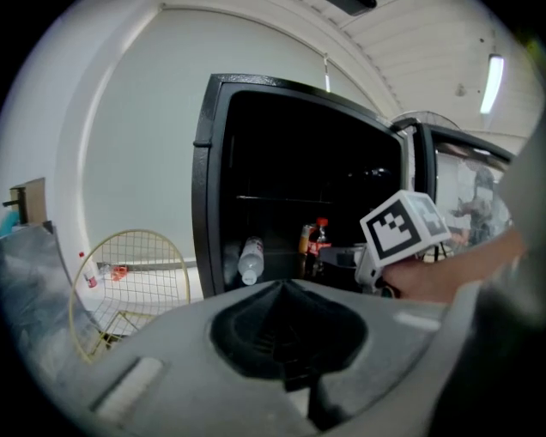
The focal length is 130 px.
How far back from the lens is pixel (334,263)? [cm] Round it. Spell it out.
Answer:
Nineteen centimetres
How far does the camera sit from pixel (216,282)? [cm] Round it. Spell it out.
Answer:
Sixteen centimetres
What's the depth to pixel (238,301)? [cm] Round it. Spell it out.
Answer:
Seven centimetres
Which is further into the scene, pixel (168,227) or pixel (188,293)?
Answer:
Pixel (168,227)
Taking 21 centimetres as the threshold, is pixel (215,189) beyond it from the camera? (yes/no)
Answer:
No
